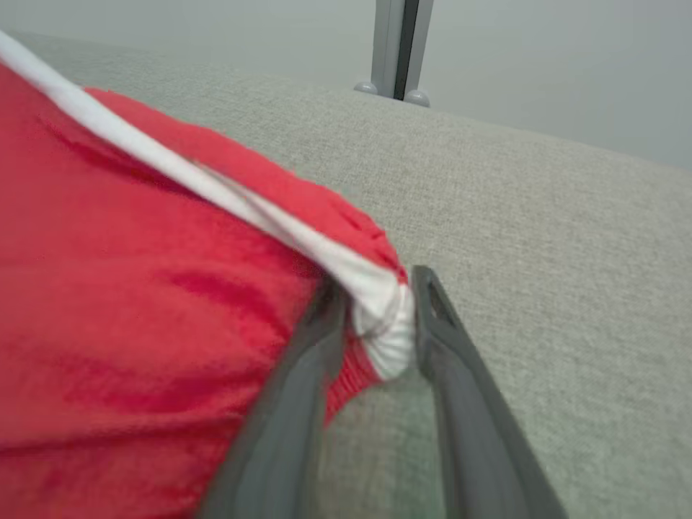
Operator: From the camera, how far is the garment at pixel 103,288 in cm? Round it.
Robot: 11
Operator: Between the surface at 546,298 and the post at pixel 396,43, how much farther out is the latter in cm? Round it.
Robot: 35
Operator: Tell me the distance from the viewpoint to the surface at 566,463. Report lengths in cm. Round it.
Robot: 9
Operator: Which would the camera see as farther away: the surface at 377,45 or the surface at 472,123?
Robot: surface at 377,45
Operator: Estimate the distance from the camera to the surface at 395,28. Report lengths in cm. Round it.
Robot: 45
Operator: From where this photo was taken, how far away is the surface at 488,99 in cm? Round it.
Robot: 47
